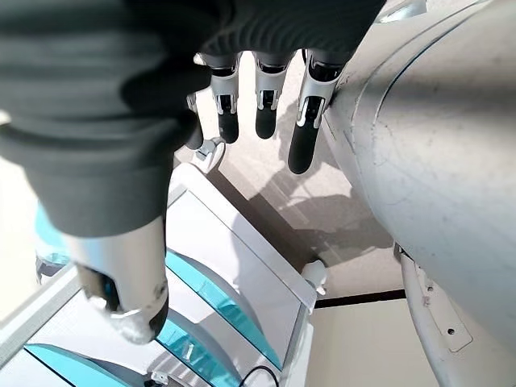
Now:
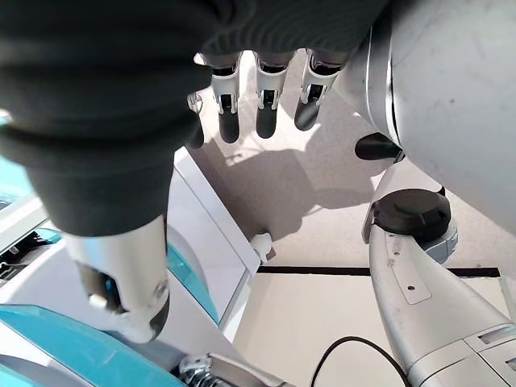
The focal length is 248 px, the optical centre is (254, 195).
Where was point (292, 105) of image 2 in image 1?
hidden
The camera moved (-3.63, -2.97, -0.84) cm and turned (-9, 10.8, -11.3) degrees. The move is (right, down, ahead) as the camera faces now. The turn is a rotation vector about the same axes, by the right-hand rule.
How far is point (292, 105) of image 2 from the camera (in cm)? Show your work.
In image 1: hidden, so can't triangulate
Estimated depth ≈ 74.8 cm
